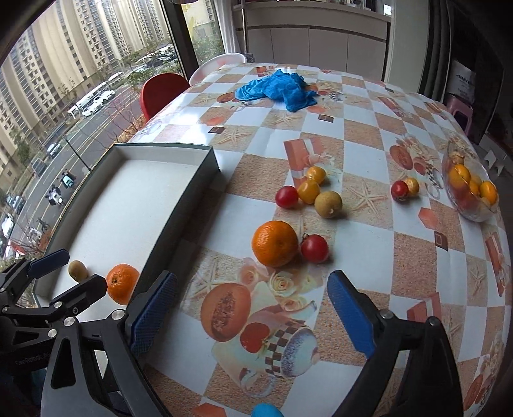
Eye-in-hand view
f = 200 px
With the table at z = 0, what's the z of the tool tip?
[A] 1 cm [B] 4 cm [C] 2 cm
B
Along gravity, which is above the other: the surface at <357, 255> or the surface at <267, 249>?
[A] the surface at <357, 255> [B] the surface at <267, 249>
B
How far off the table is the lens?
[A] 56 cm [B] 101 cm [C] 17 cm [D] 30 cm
C
